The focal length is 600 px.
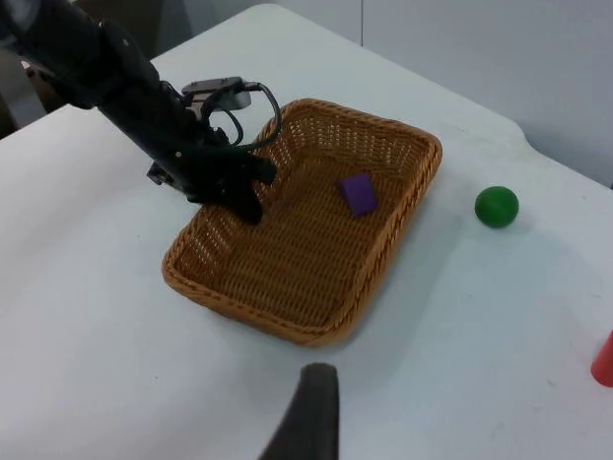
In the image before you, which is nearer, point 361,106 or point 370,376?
point 370,376

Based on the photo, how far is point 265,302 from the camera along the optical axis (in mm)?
605

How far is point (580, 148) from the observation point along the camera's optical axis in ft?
2.414

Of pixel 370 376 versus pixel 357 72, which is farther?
pixel 357 72

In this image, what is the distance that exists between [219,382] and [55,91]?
0.289m

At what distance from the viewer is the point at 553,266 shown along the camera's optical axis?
622 millimetres

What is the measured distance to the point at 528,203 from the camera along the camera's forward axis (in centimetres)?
68.4

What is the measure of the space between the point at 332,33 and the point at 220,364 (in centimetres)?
59.8

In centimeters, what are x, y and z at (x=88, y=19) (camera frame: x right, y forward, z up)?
(-16.8, 47.3, 16.3)

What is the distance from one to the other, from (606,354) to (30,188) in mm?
657

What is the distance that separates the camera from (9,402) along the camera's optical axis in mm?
556

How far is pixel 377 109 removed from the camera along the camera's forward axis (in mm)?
819

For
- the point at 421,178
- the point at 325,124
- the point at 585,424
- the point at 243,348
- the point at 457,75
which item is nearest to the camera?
the point at 585,424

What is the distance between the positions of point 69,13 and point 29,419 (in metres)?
0.352

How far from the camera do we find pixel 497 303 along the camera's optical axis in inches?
23.44

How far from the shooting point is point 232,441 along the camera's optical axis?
20.35 inches

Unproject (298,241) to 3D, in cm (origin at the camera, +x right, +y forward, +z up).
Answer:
(-0.9, 65.8, -1.3)

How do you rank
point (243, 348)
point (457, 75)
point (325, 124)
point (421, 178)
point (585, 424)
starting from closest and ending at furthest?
1. point (585, 424)
2. point (243, 348)
3. point (421, 178)
4. point (325, 124)
5. point (457, 75)

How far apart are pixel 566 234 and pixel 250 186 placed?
0.341 m

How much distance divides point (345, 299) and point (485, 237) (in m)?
0.204

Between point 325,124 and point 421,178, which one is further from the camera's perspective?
point 325,124

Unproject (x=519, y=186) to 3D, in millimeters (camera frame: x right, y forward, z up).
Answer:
(248, 703, 50)

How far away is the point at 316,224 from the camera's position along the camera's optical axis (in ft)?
2.213
